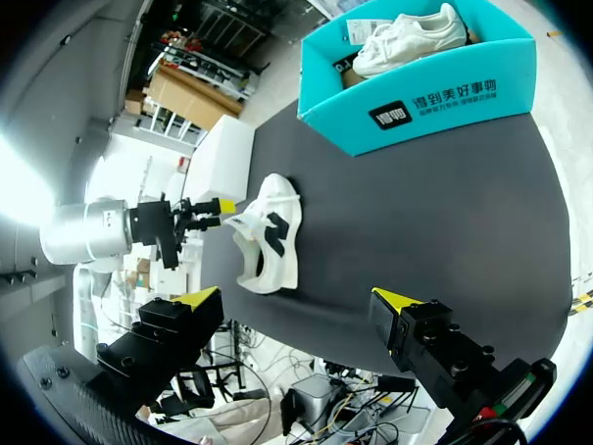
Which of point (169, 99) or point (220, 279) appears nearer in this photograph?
point (220, 279)

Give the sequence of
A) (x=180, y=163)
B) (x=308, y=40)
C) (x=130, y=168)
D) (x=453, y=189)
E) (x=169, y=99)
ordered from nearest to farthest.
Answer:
(x=453, y=189), (x=308, y=40), (x=169, y=99), (x=130, y=168), (x=180, y=163)

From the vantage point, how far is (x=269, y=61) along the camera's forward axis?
2859 millimetres

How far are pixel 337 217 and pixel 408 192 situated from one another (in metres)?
0.15

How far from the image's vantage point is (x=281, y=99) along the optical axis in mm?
2185

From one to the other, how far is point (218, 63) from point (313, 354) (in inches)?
151.24

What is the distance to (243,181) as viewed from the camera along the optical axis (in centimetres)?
68.2

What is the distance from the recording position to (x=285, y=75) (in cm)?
227.5

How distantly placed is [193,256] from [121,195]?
2.34m

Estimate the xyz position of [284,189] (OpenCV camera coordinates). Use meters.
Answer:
(-0.027, -0.075, 0.473)

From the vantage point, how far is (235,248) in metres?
0.68

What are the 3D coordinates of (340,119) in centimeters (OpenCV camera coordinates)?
(6.7, -15.8, 28.6)

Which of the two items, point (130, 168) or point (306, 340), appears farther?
point (130, 168)

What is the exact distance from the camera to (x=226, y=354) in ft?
5.71

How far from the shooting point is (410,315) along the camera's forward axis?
6.6 cm

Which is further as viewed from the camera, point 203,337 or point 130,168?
point 130,168

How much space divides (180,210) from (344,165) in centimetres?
32.5

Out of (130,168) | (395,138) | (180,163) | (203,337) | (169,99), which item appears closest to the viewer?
(203,337)

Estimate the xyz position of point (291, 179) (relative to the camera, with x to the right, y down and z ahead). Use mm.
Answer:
(-13, -110, 526)

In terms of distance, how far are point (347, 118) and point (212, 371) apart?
2.95 m

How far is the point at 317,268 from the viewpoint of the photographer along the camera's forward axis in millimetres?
416

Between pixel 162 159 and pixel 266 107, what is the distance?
3.18 m

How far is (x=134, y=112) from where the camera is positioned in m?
3.22
